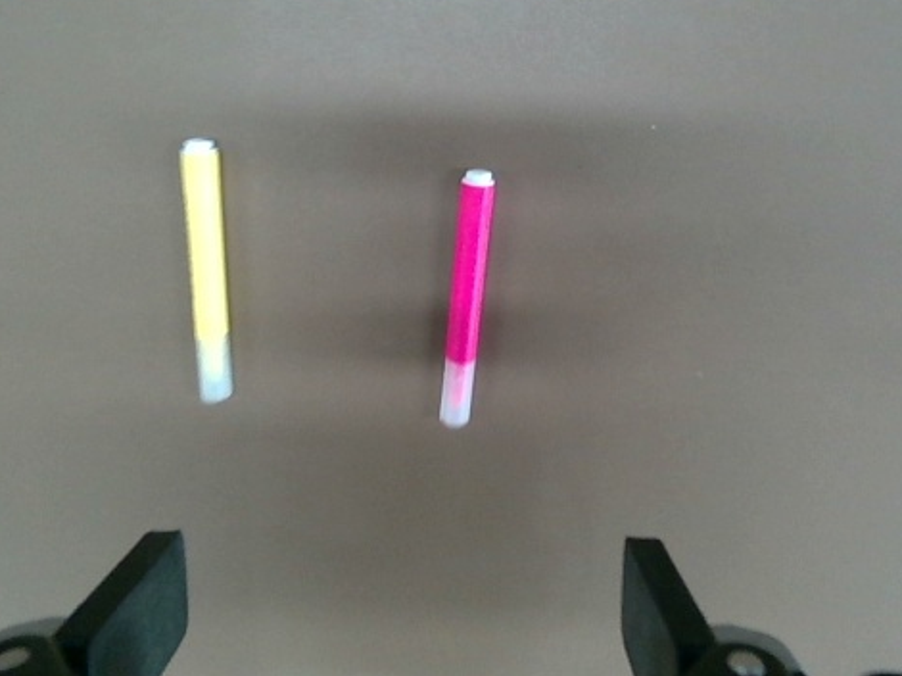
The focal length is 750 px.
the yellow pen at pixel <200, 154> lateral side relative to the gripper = left
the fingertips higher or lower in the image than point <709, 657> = higher
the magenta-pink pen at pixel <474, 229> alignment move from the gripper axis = 2.0 centimetres right; 6.2 centimetres up
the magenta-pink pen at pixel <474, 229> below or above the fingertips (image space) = above
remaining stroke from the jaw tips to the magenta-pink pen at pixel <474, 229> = 19.9 centimetres
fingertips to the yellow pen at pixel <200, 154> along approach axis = 19.5 centimetres
